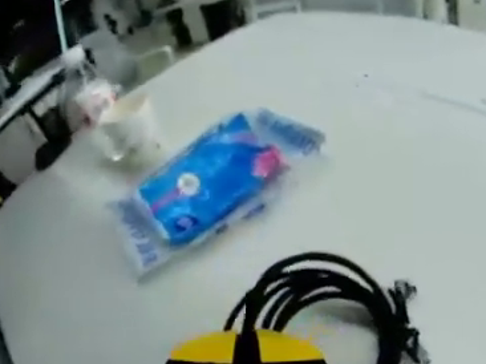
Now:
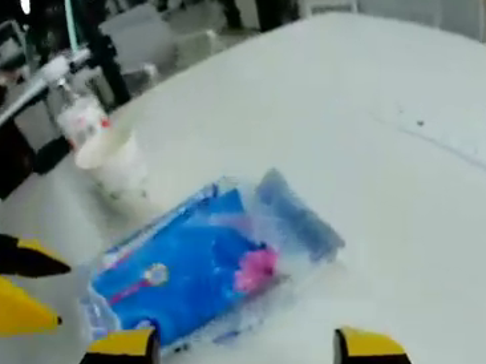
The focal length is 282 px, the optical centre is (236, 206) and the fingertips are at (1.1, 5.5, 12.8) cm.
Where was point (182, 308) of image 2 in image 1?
[213, 200]
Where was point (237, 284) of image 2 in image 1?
[254, 174]
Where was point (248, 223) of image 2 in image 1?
[253, 136]
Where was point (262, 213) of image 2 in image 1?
[261, 131]
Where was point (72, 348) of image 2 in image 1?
[117, 267]
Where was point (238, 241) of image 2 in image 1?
[247, 149]
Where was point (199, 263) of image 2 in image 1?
[221, 167]
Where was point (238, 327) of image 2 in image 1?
[262, 201]
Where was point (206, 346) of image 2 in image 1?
[239, 222]
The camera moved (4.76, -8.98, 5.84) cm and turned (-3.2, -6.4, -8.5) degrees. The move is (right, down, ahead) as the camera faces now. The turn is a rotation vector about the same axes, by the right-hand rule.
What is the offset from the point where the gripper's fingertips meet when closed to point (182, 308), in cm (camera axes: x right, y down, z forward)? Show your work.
Same point in image 1: (213, 200)
Lens distortion: small
With the camera's turn undone = (213, 200) rotated by (3.2, 6.4, 8.5) degrees = (247, 183)
Shift in y = 183 − 308 = -125 px
Pixels from centre = 183 − 206 = -23 px
Depth = (focal length × move down − pixels from centre × move ahead) ÷ shift = (282 × (-8.98) − (-23) × 5.84) ÷ (-125) = (-2532.36 − (-134.32)) ÷ (-125) = -2398.04 ÷ (-125) = 19.2 cm
Right of the camera ≈ -3.9 cm
Down from the camera ≈ 7.4 cm
From the fingertips = (right, down, depth) − fingertips = (-3.9, 7.4, 19.2) − (1.1, 5.5, 12.8) = (-5.0, 1.9, 6.4) cm
Between the fingers? no
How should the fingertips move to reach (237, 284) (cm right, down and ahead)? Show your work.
Same point in image 1: (254, 174)
Lens distortion: small
With the camera's turn undone = (254, 174) rotated by (3.2, 6.4, 8.5) degrees = (292, 163)
Shift in y = 163 − 284 = -121 px
Pixels from centre = 163 − 206 = -43 px
Depth = (focal length × move down − pixels from centre × move ahead) ÷ shift = (282 × (-8.98) − (-43) × 5.84) ÷ (-121) = (-2532.36 − (-251.12)) ÷ (-121) = -2281.24 ÷ (-121) = 18.9 cm
Right of the camera ≈ 0.0 cm
Down from the camera ≈ 5.4 cm
From the fingertips = (right, down, depth) − fingertips = (0.0, 5.4, 18.9) − (1.1, 5.5, 12.8) = (-1.1, -0.1, 6.1) cm
Between the fingers? no
